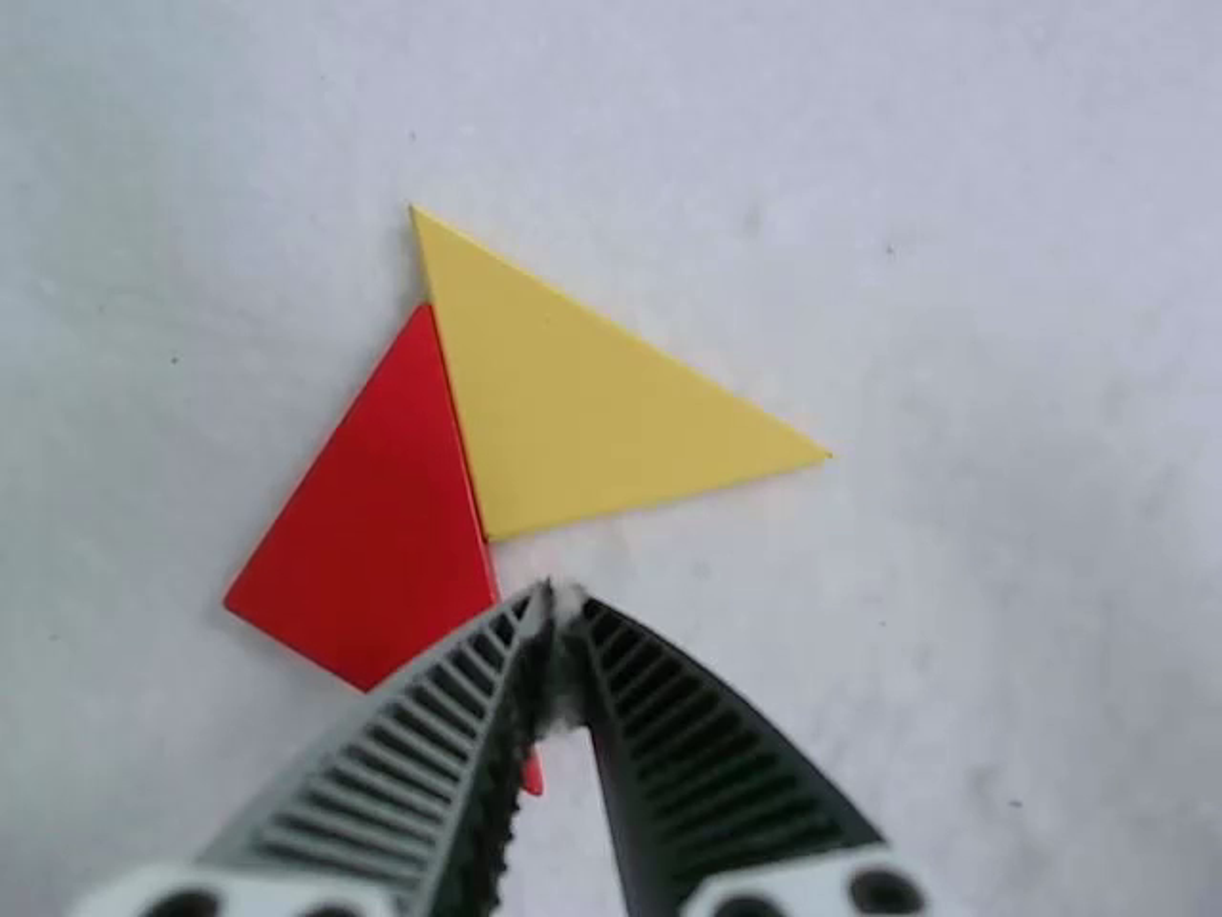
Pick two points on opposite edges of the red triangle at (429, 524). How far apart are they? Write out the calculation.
True size ≈ 3.6 cm
Opposite edges: (321, 452), (489, 564)
Size in the image = √((489 − 321)² + (564 − 452)²) = 202 px
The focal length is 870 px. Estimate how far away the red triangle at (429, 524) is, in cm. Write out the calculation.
Distance = focal length × true size / size in the image = 870 × 3.6 / 202 = 15.5 cm
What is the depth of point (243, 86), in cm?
16.8
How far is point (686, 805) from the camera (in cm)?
9.1
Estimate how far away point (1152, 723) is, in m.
0.16
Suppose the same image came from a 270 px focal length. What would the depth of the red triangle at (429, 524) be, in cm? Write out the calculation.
Distance = focal length × true size / size in the image = 270 × 3.6 / 202 = 4.8 cm
